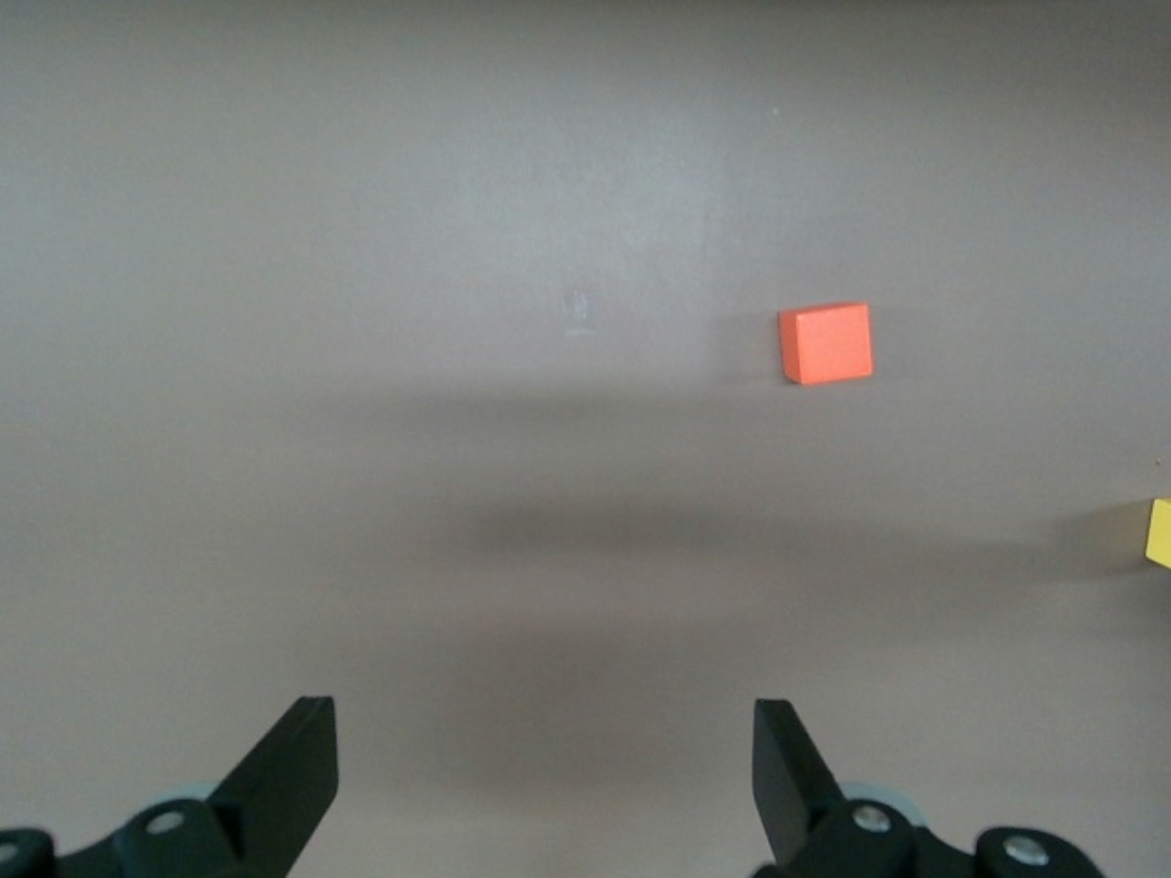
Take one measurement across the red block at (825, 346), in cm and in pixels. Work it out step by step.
Actual span ≈ 5.1 cm
Opposite edges: (822, 306), (829, 381)
Span in the image = sqrt((829 - 822)^2 + (381 - 306)^2) = 75 px
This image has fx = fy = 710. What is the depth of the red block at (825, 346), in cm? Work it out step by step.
Distance from the camera = focal length * actual span / span in the image = 710 * 5.1 / 75 = 48.3 cm
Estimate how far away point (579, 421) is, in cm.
54.5
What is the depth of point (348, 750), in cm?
60.8
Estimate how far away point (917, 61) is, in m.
0.49
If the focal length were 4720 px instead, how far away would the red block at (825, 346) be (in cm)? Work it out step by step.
Distance from the camera = focal length * actual span / span in the image = 4720 * 5.1 / 75 = 321.0 cm
